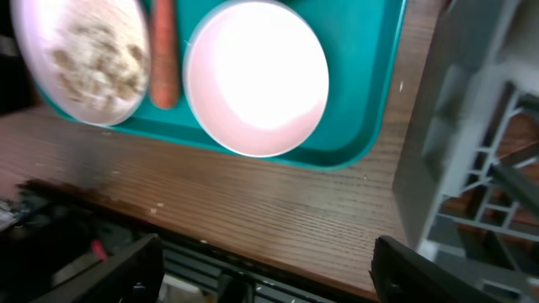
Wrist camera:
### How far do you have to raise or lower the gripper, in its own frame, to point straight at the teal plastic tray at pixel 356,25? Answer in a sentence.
Relative to where the jaws point in the wrist view, the teal plastic tray at pixel 356,25 is 7 centimeters up.

